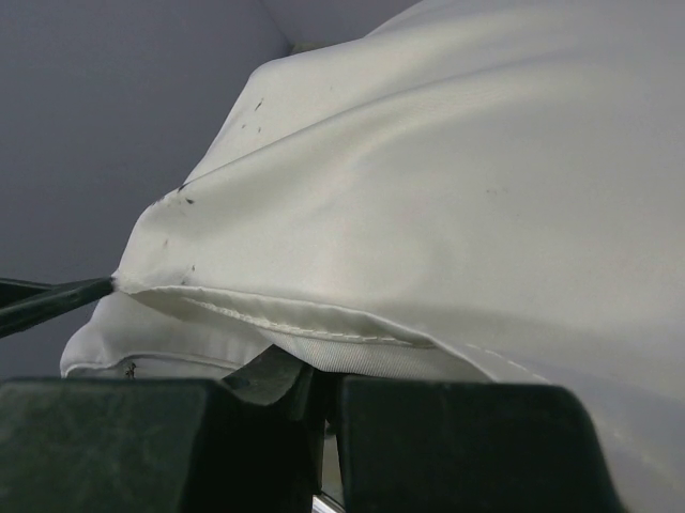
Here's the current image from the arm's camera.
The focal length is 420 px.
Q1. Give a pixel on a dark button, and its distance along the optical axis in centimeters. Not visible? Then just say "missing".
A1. missing

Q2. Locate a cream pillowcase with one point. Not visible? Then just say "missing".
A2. [450, 192]

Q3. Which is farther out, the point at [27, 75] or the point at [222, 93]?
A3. That would be the point at [222, 93].

